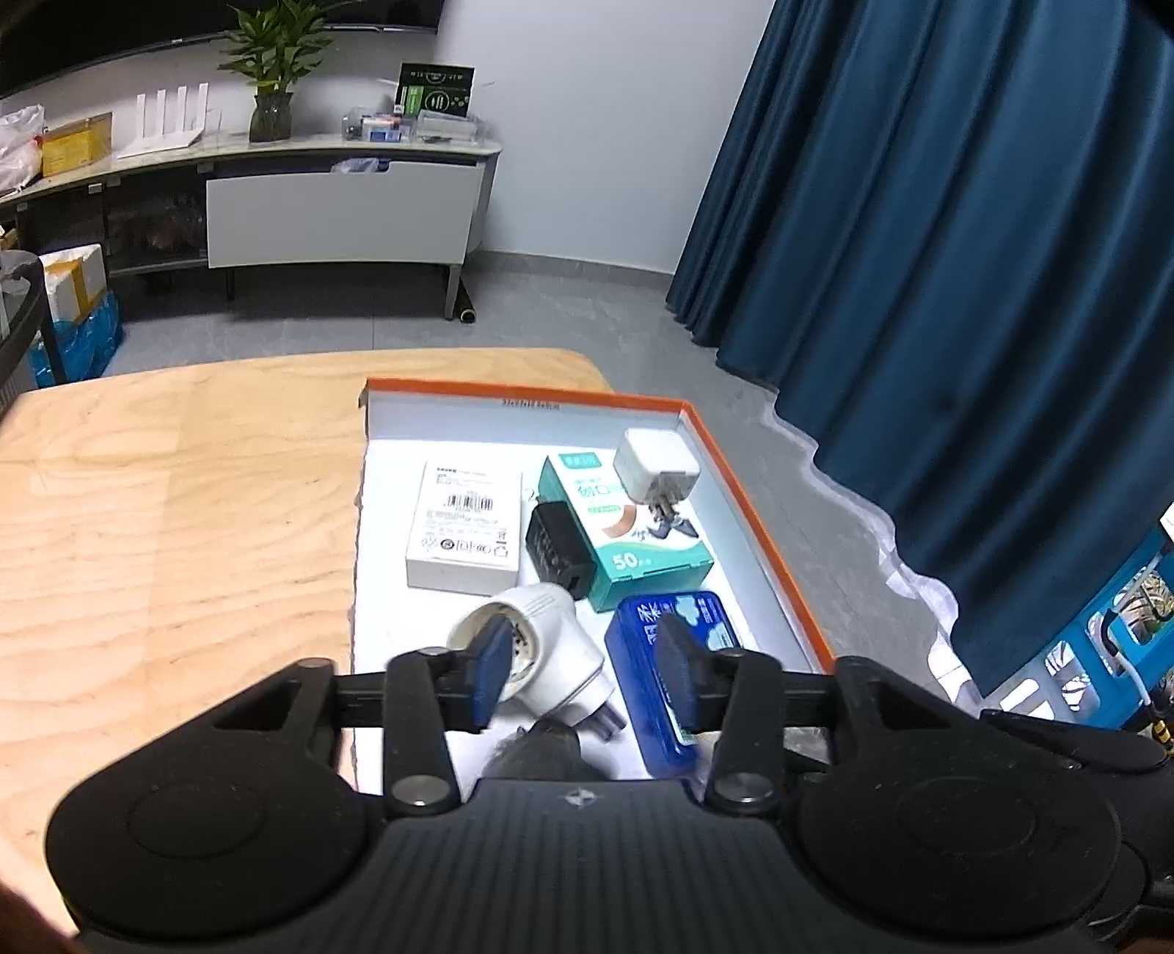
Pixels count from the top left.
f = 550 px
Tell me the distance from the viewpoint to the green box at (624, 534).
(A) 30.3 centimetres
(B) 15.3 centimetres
A
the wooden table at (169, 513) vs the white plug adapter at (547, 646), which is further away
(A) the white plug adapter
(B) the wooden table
B
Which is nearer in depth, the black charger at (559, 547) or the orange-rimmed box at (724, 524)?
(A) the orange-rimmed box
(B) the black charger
B
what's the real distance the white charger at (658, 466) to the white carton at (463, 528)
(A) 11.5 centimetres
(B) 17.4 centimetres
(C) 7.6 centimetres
A
